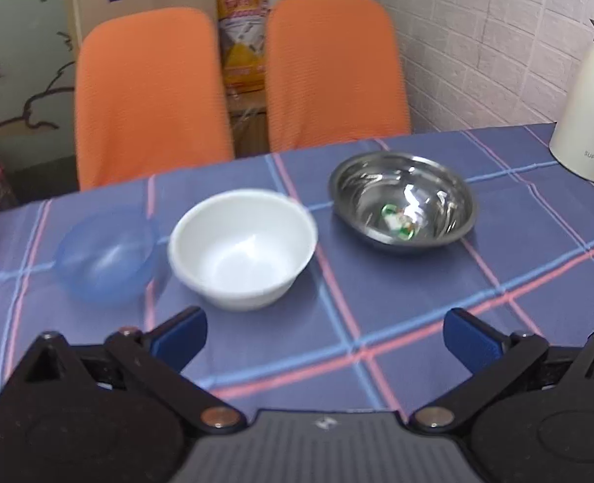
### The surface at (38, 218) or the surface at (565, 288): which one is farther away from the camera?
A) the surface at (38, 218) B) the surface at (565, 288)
A

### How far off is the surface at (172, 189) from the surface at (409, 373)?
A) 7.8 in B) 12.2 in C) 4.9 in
B

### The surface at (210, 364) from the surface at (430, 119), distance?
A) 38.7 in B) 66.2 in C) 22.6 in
A

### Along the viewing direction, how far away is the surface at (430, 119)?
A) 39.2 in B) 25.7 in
A

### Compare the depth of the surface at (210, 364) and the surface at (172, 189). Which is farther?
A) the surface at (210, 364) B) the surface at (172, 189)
B

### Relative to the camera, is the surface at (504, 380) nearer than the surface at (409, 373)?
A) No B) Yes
B

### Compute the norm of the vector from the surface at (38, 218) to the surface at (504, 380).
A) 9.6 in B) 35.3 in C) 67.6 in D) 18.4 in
D

